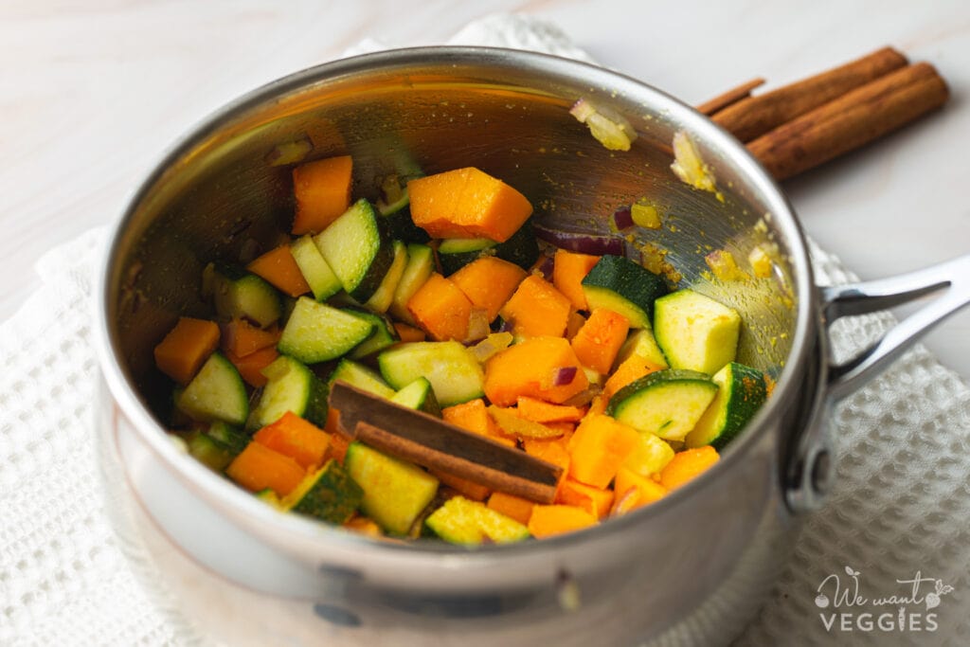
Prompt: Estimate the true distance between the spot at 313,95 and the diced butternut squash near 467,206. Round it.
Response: ~2 in

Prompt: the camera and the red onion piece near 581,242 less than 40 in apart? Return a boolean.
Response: true

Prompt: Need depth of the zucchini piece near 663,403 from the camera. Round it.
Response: ~15 in

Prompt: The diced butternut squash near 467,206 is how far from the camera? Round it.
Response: ~16 in

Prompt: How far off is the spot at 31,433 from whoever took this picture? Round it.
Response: ~16 in

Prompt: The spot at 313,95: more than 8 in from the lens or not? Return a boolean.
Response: true

